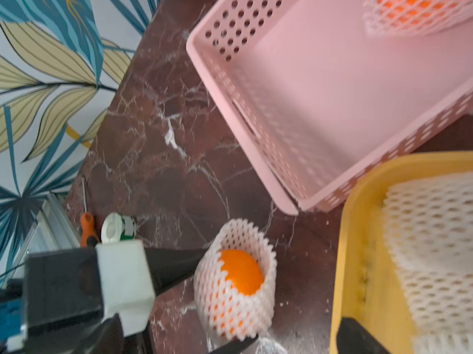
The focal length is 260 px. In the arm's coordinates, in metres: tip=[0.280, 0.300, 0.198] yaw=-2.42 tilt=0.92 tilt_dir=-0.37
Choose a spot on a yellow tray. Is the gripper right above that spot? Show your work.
Yellow tray: at (369, 299)
Where the gripper would land: (328, 298)
Gap right in the image ~ 0.036 m
Gap up in the image ~ 0.000 m
Image right, in the arm's axes = (cos(yaw), sin(yaw)) = (cos(-2.42), sin(-2.42)) = (-0.751, -0.661)
Image up, in the arm's axes = (-sin(yaw), cos(yaw)) = (0.661, -0.751)
Move = gap right * image right + gap up * image up = 0.036 * (-0.751, -0.661) + 0.000 * (0.661, -0.751) = (-0.027, -0.024) m
Goal = tip + move = (0.280, 0.300) + (-0.027, -0.024) = (0.253, 0.276) m
Distance to move = sqrt((-0.027)**2 + (-0.024)**2) = 0.036 m
Lined up (within 0.02 m)? 0.036 >= 0.02, so no
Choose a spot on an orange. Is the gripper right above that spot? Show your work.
Orange: at (245, 276)
Where the gripper would land: (328, 298)
Gap right in the image ~ -0.029 m
Gap up in the image ~ 0.018 m
Image right, in the arm's axes = (cos(yaw), sin(yaw)) = (cos(-2.42), sin(-2.42)) = (-0.751, -0.661)
Image up, in the arm's axes = (-sin(yaw), cos(yaw)) = (0.661, -0.751)
Move = gap right * image right + gap up * image up = -0.029 * (-0.751, -0.661) + 0.018 * (0.661, -0.751) = (0.034, 0.006) m
Goal = tip + move = (0.280, 0.300) + (0.034, 0.006) = (0.314, 0.306) m
Distance to move = sqrt(0.034**2 + 0.006**2) = 0.035 m
Lined up (within 0.02 m)? 0.035 >= 0.02, so no
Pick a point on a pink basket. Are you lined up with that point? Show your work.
Pink basket: at (331, 100)
Where the gripper would land: (328, 298)
Gap right in the image ~ 0.027 m
Gap up in the image ~ 0.193 m
Image right, in the arm's axes = (cos(yaw), sin(yaw)) = (cos(-2.42), sin(-2.42)) = (-0.751, -0.661)
Image up, in the arm's axes = (-sin(yaw), cos(yaw)) = (0.661, -0.751)
Move = gap right * image right + gap up * image up = 0.027 * (-0.751, -0.661) + 0.193 * (0.661, -0.751) = (0.107, -0.163) m
Goal = tip + move = (0.280, 0.300) + (0.107, -0.163) = (0.387, 0.137) m
Distance to move = sqrt(0.107**2 + (-0.163)**2) = 0.195 m
Lined up (within 0.02 m)? 0.195 >= 0.02, so no
